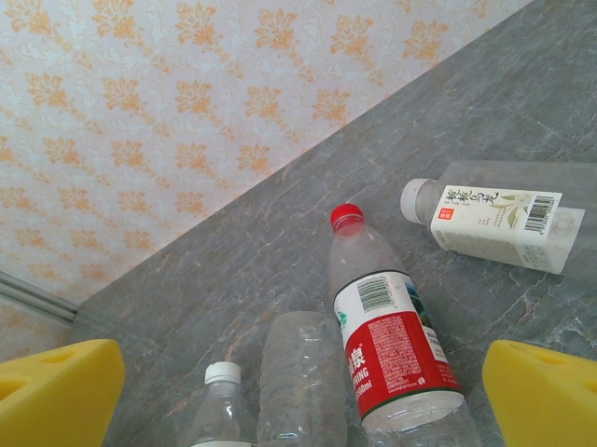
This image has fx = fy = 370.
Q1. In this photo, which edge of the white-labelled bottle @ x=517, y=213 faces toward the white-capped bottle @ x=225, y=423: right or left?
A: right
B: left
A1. B

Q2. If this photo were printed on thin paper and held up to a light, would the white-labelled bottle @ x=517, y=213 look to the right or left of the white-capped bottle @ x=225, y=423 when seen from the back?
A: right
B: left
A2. B

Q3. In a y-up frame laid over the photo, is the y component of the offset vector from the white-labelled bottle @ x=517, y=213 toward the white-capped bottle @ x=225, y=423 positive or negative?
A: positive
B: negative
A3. B

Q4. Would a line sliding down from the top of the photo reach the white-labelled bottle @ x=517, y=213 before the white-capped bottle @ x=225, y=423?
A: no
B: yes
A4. B

